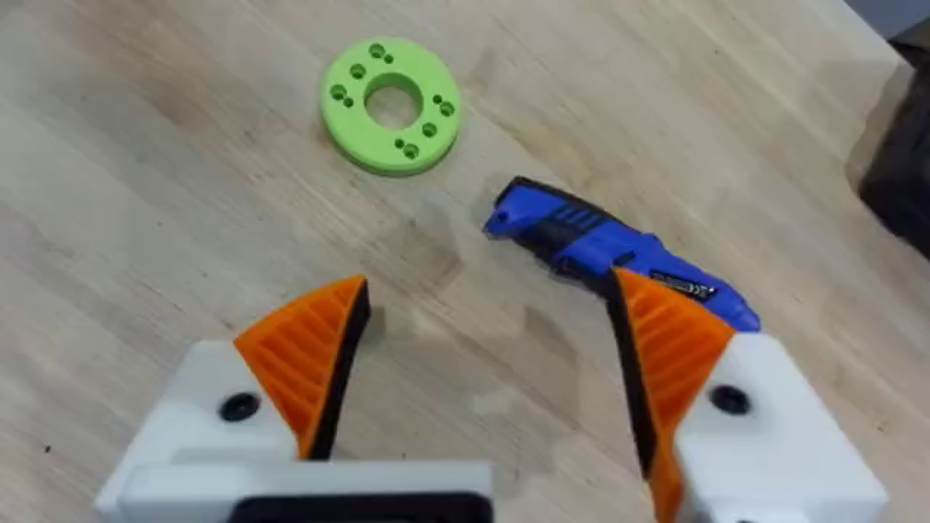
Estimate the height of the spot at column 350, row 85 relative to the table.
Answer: 2.1 centimeters
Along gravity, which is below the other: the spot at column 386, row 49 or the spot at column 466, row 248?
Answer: the spot at column 466, row 248
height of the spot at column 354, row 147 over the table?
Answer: 2.1 centimeters
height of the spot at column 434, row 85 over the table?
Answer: 2.1 centimeters
